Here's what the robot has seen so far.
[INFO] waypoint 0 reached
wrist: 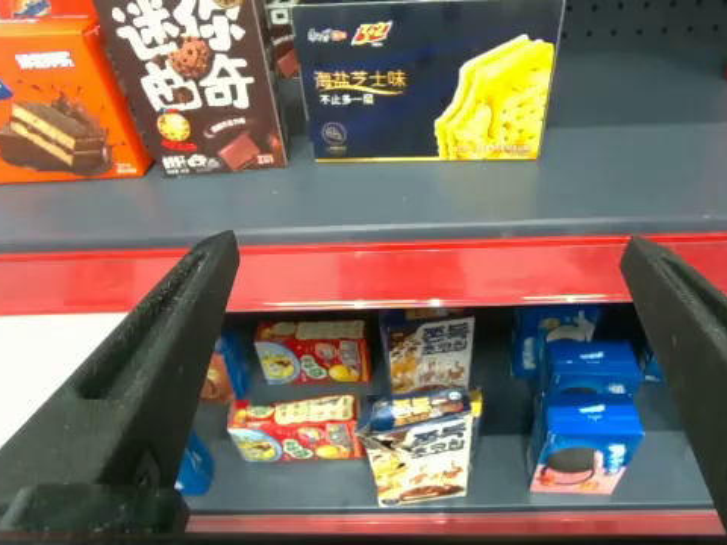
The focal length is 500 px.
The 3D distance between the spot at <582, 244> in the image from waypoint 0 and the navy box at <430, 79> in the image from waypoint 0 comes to 14.0 centimetres.
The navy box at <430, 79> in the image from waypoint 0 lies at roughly 31.7 centimetres from the camera.
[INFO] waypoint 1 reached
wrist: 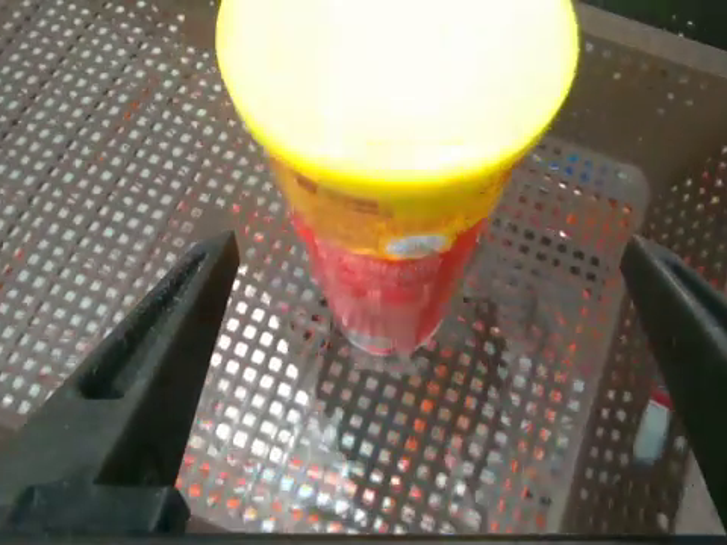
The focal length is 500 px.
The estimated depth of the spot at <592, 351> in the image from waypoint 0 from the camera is 56.0 centimetres.
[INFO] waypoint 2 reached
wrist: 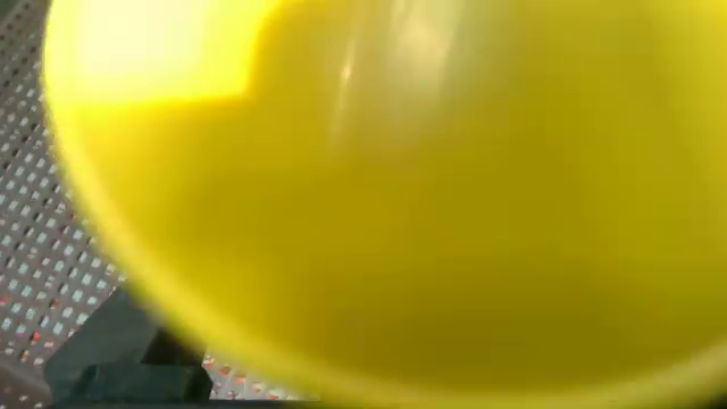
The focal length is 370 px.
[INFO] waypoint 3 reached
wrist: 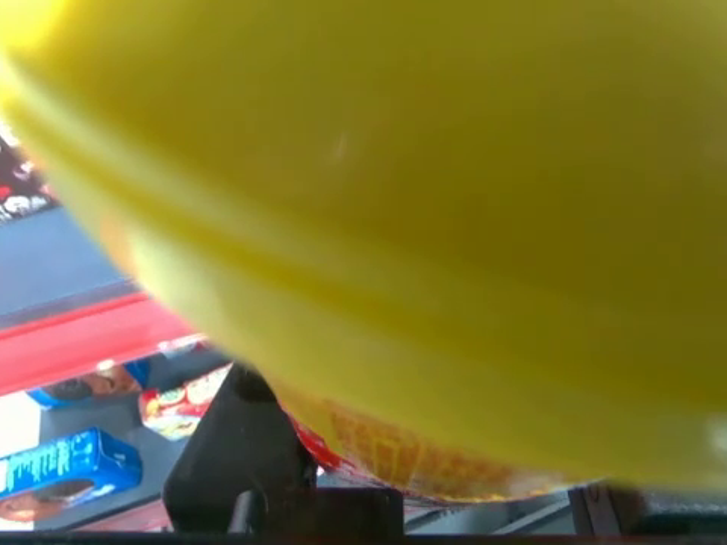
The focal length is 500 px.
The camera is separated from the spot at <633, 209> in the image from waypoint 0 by 30.4 centimetres.
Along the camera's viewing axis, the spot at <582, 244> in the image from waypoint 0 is 29.1 centimetres out.
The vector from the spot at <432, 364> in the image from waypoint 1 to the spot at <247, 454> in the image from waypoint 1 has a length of 11.7 centimetres.
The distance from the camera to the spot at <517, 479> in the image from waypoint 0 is 58.4 centimetres.
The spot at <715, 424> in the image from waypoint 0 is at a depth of 8.4 centimetres.
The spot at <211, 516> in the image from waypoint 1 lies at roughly 27.2 centimetres from the camera.
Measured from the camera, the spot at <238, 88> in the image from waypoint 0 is 32.3 centimetres away.
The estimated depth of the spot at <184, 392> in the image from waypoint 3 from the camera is 59.0 centimetres.
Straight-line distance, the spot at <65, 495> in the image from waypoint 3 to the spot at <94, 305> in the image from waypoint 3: 40.9 centimetres.
